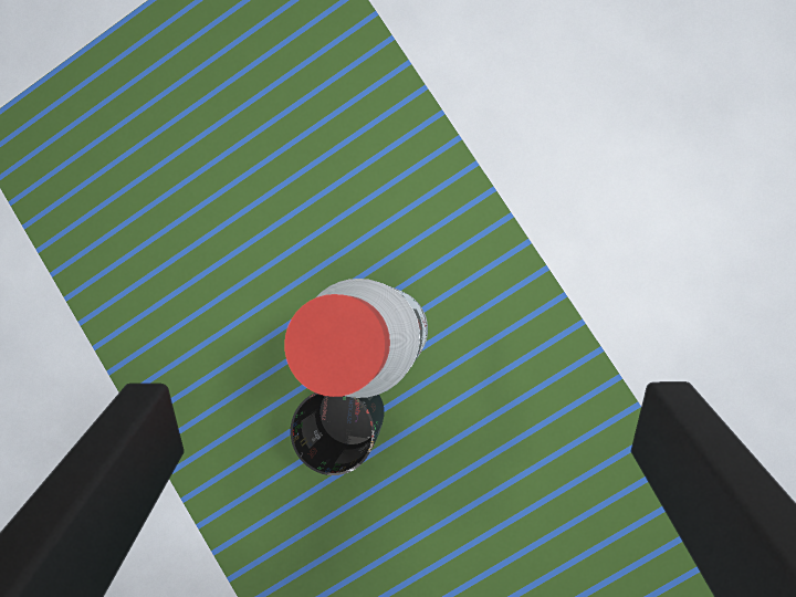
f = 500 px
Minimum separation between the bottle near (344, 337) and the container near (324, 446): 0.7 centimeters
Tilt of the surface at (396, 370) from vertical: 20°
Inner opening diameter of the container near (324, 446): 3.6 centimeters
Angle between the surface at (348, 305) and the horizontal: 0°
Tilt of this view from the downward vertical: 6°
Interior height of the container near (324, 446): 4.3 centimeters
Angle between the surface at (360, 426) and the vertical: 90°
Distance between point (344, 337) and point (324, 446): 12.8 centimeters
